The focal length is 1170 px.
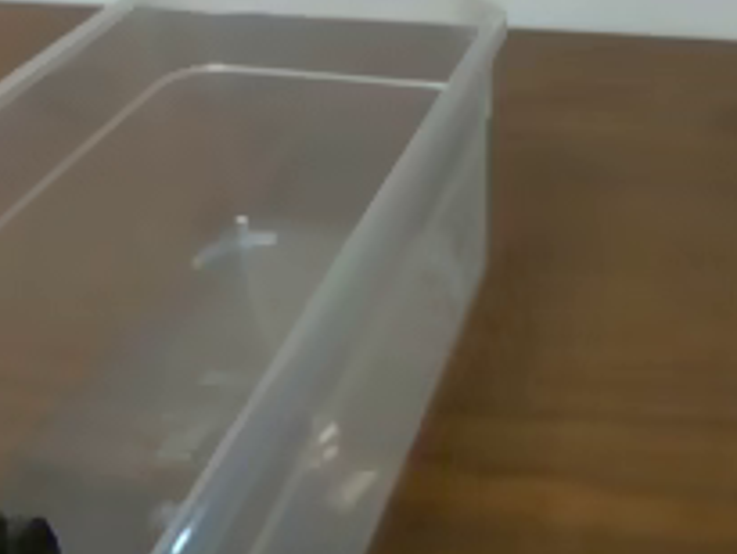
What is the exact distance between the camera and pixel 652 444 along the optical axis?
0.35 meters

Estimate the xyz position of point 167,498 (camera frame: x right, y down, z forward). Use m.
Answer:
(-0.054, 0.062, 0.355)

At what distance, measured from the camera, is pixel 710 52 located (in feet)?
1.89

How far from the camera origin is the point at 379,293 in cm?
28.4

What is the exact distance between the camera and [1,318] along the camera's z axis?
1.198 ft

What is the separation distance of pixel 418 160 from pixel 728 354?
0.14 meters

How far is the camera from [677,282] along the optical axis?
1.362 feet

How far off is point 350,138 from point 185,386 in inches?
4.00

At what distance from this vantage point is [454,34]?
0.38 m

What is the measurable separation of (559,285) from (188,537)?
0.24 meters

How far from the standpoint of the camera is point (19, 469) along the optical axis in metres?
0.37

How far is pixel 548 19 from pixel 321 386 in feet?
1.31

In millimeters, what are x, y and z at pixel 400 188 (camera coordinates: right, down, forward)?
(9, -22, 292)

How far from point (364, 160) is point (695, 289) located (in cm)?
12.8

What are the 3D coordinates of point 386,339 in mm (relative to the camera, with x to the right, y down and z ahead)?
(6, 16, 310)

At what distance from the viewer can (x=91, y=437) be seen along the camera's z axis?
1.252ft

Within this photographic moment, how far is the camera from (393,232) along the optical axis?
0.28m
